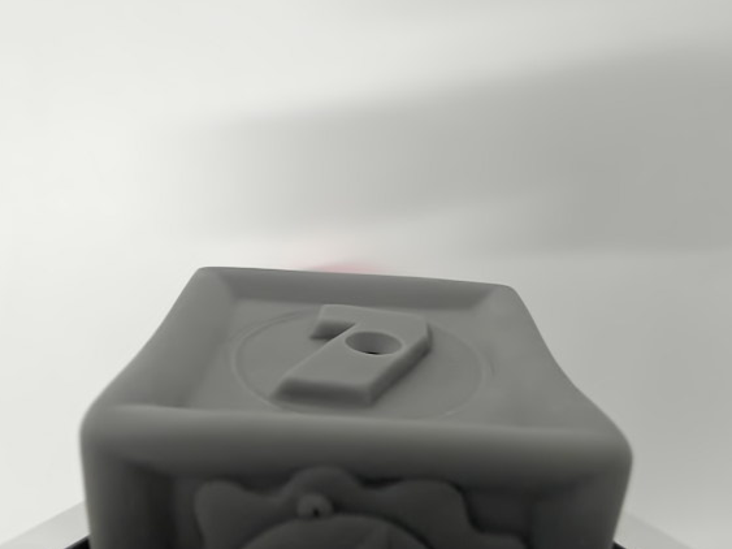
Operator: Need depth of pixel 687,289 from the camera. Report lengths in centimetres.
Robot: 25.9
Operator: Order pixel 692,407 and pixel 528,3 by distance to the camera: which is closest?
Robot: pixel 528,3
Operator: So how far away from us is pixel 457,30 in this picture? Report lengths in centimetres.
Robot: 23.4
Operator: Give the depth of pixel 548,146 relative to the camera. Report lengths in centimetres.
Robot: 24.5
